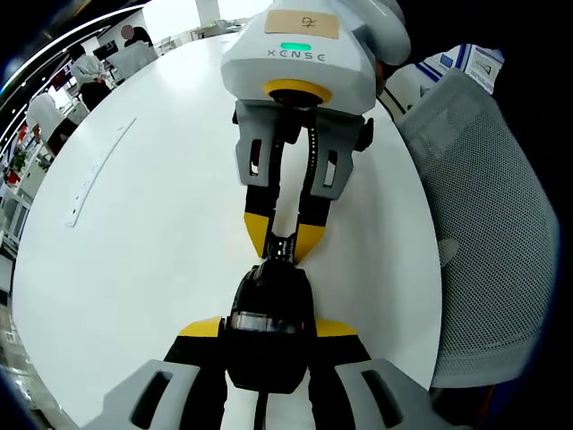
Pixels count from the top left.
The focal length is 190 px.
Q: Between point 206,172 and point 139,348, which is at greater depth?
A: Point 206,172.
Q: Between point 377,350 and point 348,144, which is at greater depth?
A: Point 377,350.
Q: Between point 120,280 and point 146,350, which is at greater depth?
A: Point 120,280.
